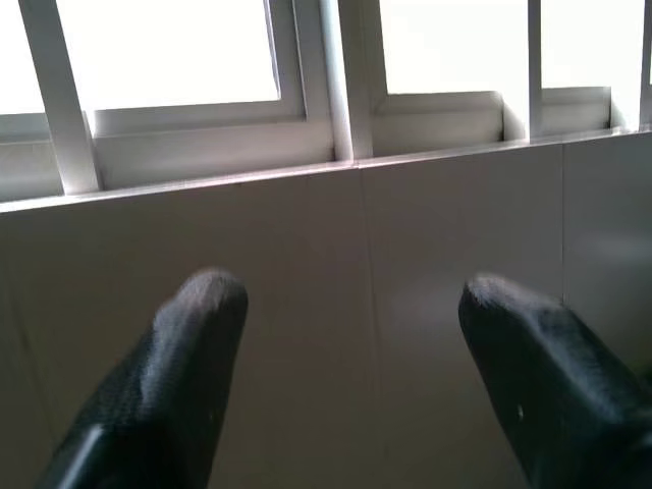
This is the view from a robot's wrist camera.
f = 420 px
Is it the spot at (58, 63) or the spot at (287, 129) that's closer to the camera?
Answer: The spot at (58, 63), by the look of it.
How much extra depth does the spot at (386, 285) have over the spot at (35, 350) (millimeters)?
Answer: The gap is 83 mm.
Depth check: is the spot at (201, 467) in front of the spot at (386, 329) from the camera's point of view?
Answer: Yes
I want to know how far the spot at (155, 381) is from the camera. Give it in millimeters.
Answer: It's 61 mm away.
